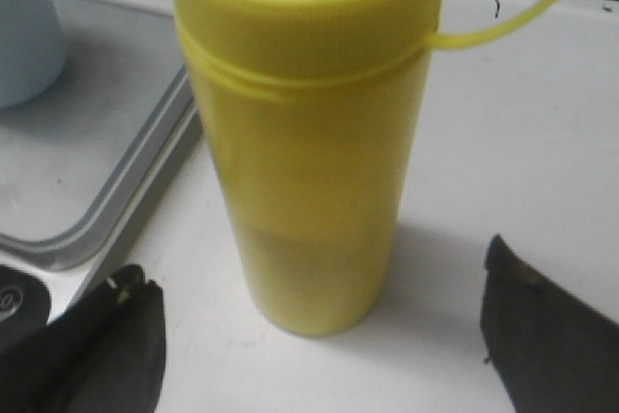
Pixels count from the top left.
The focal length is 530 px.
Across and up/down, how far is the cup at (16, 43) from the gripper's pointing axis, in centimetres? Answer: In the gripper frame, pointing the fingers straight at the cup at (16, 43) calls for a shift of 12.8 centimetres to the left and 3.5 centimetres up.
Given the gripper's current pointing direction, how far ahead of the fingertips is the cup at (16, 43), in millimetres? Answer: About 130 millimetres.
